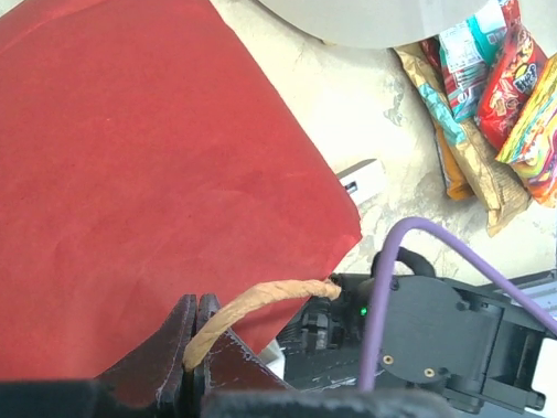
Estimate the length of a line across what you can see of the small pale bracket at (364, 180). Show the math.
Real span ~ 4.1 cm
Edges: (356, 164), (373, 195)
Span in the image = sqrt((373 - 356)**2 + (195 - 164)**2) = 35 px
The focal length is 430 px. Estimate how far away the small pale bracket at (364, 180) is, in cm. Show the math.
Depth = focal length * real span / span in the image = 430 * 4.1 / 35 = 50.4 cm
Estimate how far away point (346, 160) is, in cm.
51.9
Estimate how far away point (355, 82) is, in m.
0.517
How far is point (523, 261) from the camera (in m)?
0.673
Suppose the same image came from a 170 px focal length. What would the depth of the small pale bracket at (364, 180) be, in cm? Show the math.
Depth = focal length * real span / span in the image = 170 * 4.1 / 35 = 19.9 cm
